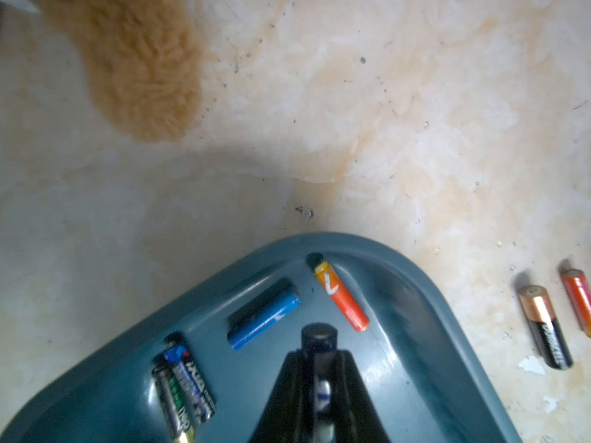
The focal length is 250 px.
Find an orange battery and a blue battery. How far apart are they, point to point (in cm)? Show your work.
Orange battery: pixel (327, 277), depth ≈ 13.5 cm
Blue battery: pixel (280, 306), depth ≈ 13.1 cm
Difference across the image ≈ 2.8 cm
Depth difference = 13.5 - 13.1 = 0.4 cm
Straight-line distance = √(difference across the image² + depth difference²) = √(2.8² + 0.4²) = 2.8 cm
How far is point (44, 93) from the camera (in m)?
0.126
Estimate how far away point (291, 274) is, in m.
0.140
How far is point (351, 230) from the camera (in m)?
0.146
